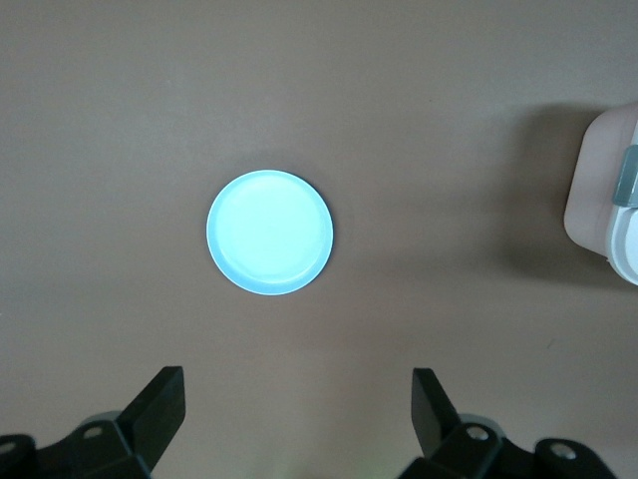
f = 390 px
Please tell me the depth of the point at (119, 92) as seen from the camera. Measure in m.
0.550 meters
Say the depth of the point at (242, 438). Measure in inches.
25.9 inches
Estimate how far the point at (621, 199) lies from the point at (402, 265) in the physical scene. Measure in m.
0.280 meters
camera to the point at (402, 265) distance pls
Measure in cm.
59.0 centimeters
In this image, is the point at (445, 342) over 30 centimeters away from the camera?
yes
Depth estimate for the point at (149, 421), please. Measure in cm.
12.0 centimeters
